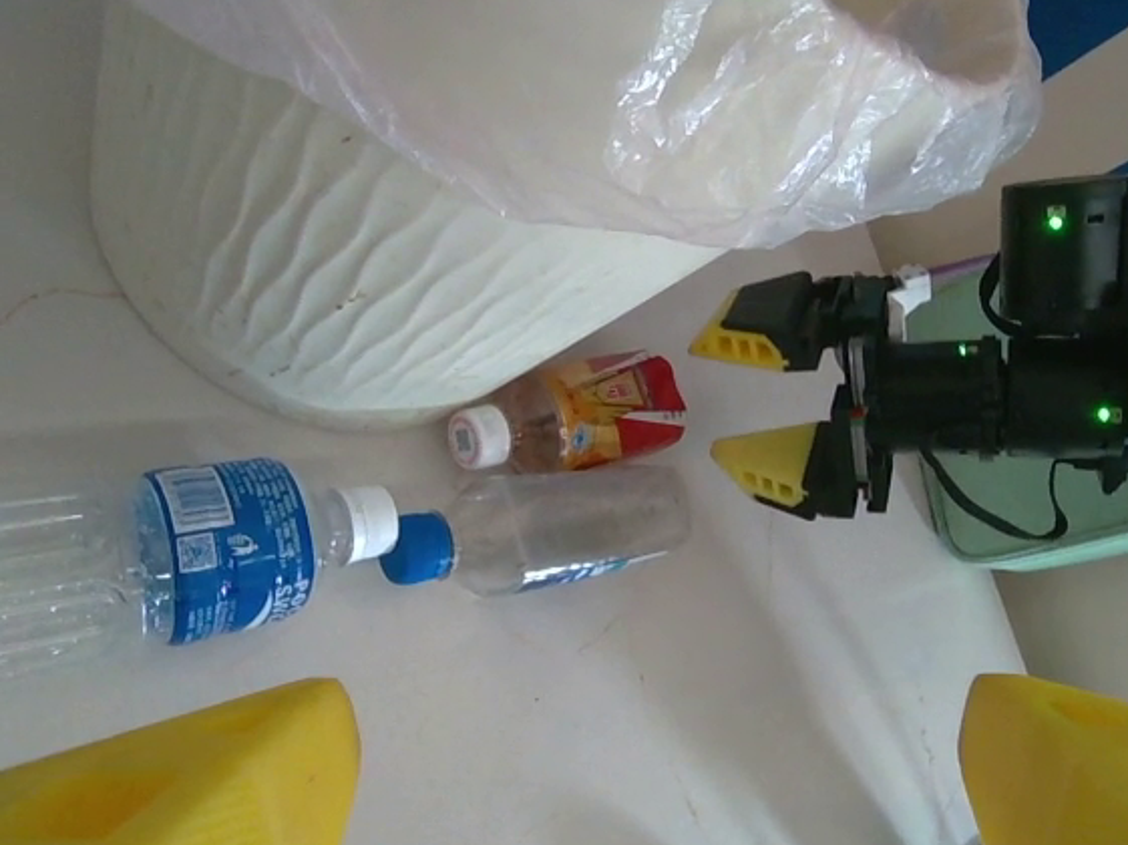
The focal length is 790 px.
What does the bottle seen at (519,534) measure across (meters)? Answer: 0.054 m
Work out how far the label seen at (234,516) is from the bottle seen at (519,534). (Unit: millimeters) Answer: 124 mm
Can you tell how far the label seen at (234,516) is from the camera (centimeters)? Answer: 27.3 cm
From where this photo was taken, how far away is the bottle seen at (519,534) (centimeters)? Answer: 36.1 cm
